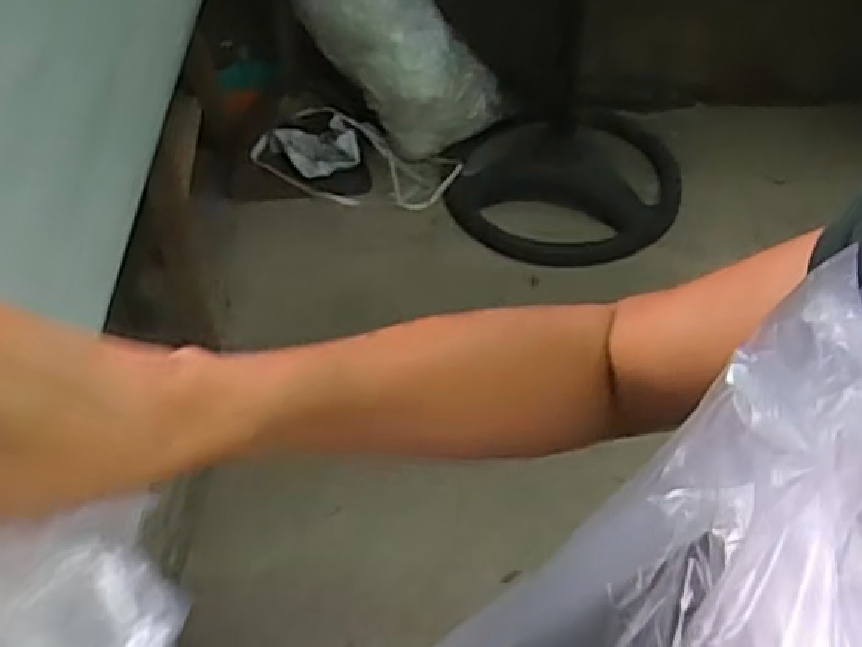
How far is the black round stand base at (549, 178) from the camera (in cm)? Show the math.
Opposite edges: (449, 212), (679, 166)
Real span ≈ 40.9 cm
Apparent span = √((679 - 449)² + (212 - 166)²) = 235 px
Focal length ≈ 920 px
Depth = focal length · real span / apparent span = 920 · 40.9 / 235 = 160.1 cm
